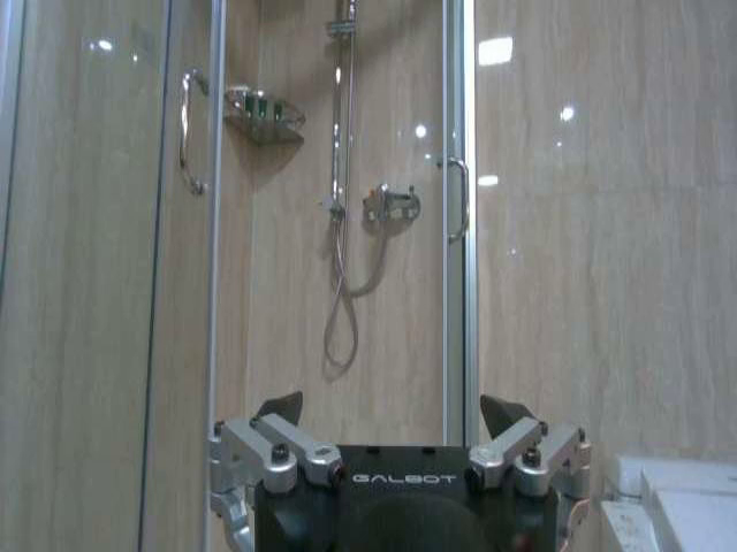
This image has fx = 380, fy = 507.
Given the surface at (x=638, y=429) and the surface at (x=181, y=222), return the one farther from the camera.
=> The surface at (x=638, y=429), I'd say.
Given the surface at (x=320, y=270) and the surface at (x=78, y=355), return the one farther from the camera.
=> The surface at (x=320, y=270), I'd say.
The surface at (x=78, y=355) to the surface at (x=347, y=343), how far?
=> About 0.76 m apart.
